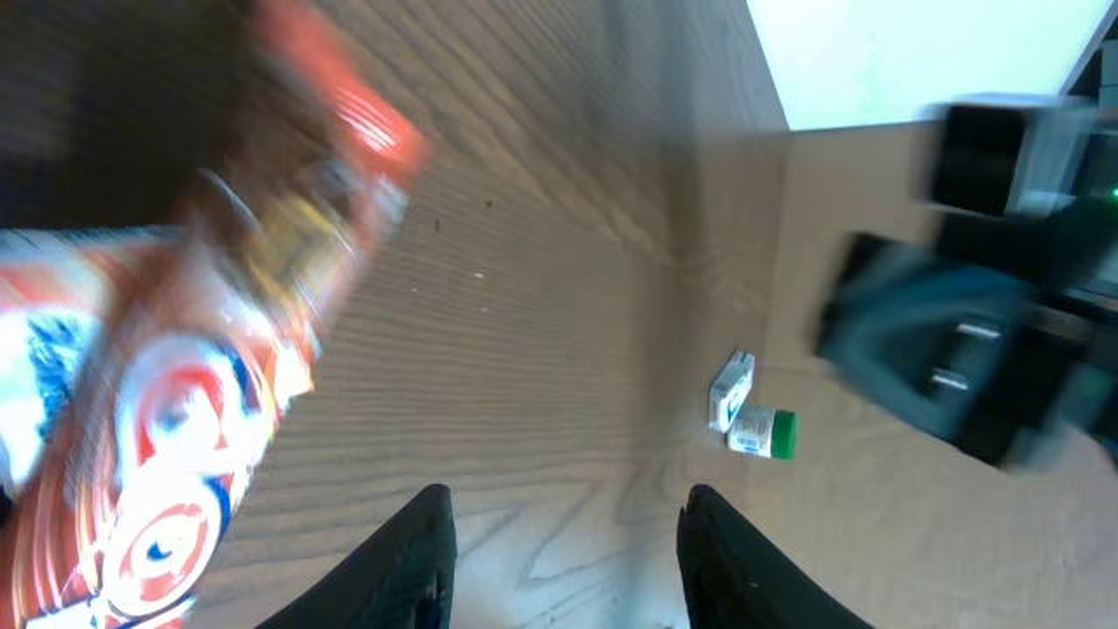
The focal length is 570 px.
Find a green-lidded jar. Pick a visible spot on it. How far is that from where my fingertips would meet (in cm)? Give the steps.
Where the fingertips would meet: at (557, 516), depth ≈ 9.5 cm
Green-lidded jar: at (762, 435), depth ≈ 74.3 cm
Forward = object depth − fingertip depth = 74.3 − 9.5 = 64.8 cm
Right of the fingertips ≈ 26.3 cm
Down from the fingertips ≈ 12.5 cm
Distance = √(forward² + right² + down²) = √(64.8² + 26.3² + 12.5²) = 71.0 cm
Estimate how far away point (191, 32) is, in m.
0.16
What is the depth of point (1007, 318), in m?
0.20
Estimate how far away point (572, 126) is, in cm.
34.4
